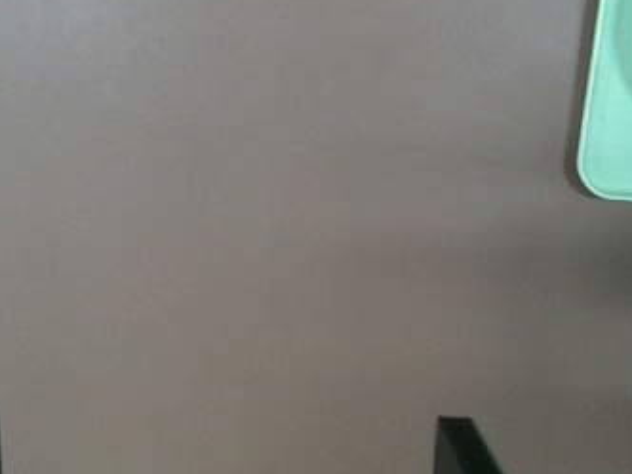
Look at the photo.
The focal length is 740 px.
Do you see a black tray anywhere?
no

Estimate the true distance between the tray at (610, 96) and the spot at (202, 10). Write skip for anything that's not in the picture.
35.5 centimetres

